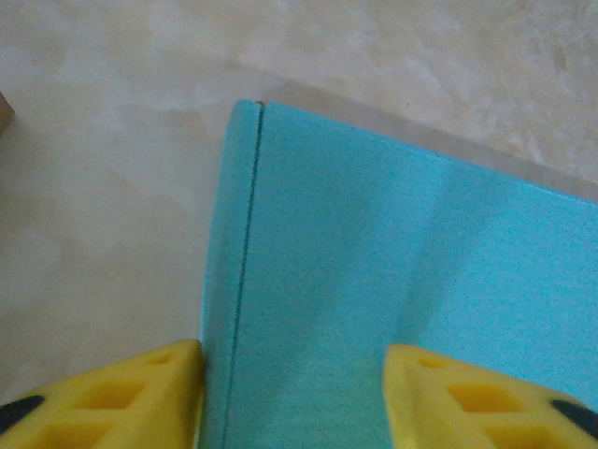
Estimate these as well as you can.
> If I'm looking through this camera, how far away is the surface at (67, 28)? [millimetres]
104
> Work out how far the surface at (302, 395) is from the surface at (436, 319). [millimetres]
43
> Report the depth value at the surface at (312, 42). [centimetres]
13.6
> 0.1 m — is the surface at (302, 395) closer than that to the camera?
Yes
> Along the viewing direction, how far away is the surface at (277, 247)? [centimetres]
8.6
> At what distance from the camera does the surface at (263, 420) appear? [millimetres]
81
